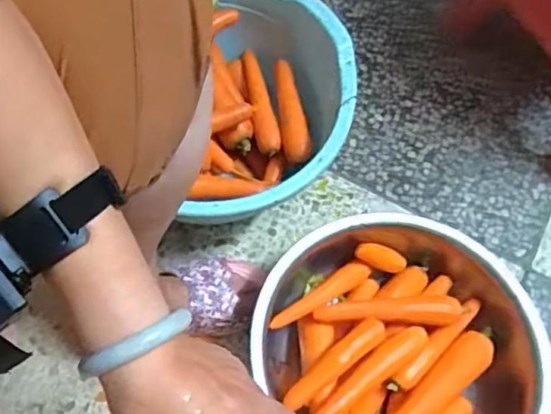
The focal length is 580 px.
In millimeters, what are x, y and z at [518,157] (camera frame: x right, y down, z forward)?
(373, -74, 923)

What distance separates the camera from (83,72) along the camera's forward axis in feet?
1.232

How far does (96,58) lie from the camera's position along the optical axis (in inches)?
14.58

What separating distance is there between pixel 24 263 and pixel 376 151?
664 mm

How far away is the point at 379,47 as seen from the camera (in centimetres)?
98.7

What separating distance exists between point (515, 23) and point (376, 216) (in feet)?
1.423

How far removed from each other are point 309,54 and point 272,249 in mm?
274

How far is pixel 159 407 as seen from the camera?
31.1 centimetres

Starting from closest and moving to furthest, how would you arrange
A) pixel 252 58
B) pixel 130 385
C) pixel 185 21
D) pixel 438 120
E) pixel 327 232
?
pixel 130 385 < pixel 185 21 < pixel 327 232 < pixel 252 58 < pixel 438 120

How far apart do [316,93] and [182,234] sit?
0.894 ft

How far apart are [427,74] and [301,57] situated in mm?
263

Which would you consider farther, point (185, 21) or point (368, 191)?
point (368, 191)

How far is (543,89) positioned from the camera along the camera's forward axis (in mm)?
972

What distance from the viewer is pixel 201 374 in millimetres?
330

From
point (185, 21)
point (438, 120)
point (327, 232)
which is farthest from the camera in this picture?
point (438, 120)

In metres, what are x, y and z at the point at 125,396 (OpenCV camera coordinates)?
(-0.084, 0.106, 0.311)

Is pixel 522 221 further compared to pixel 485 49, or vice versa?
pixel 485 49

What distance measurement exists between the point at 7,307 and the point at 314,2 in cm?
61.2

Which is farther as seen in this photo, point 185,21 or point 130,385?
point 185,21

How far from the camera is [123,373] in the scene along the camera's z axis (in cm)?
30.9

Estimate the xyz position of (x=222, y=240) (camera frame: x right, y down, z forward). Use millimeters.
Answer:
(-76, 49, 809)

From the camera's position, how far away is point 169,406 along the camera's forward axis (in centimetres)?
31.3

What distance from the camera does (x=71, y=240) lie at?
31.1cm
